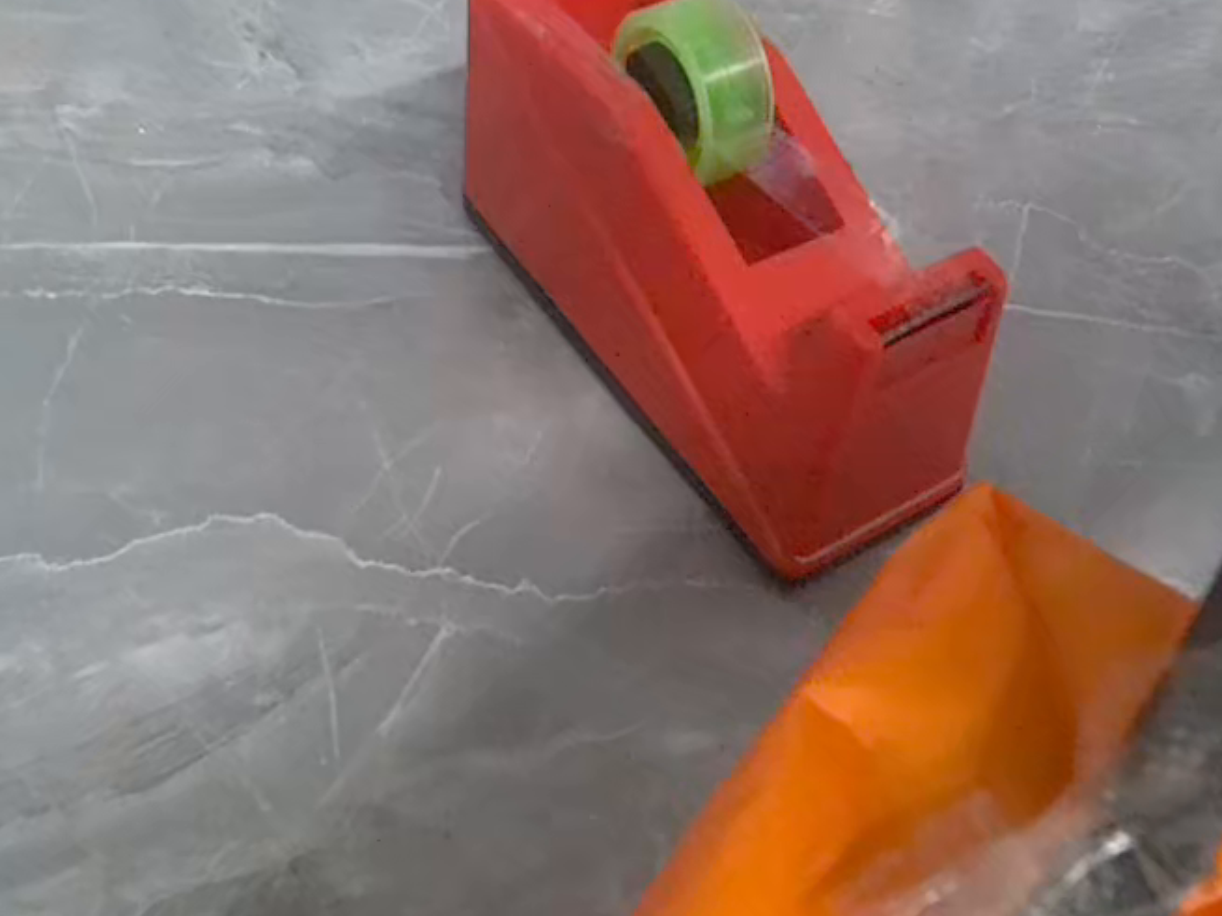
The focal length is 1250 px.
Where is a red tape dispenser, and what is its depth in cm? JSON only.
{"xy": [663, 187], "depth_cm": 28.2}
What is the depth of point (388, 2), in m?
0.416
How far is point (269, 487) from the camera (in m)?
0.296
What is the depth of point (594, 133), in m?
0.293
